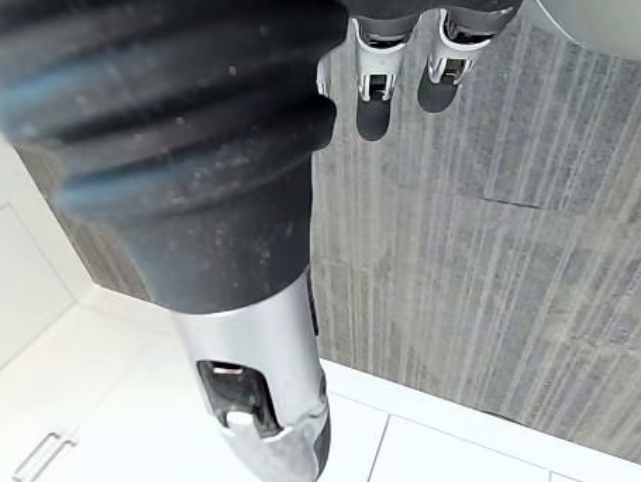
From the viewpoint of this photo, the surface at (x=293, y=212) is 66 mm away.
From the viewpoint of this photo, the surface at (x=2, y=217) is 1159 mm away.
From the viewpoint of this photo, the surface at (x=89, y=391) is 1172 mm away.
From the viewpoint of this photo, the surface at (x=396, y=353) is 1062 mm away.
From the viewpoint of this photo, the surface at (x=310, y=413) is 78 mm away.
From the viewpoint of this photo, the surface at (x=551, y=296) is 789 mm away.
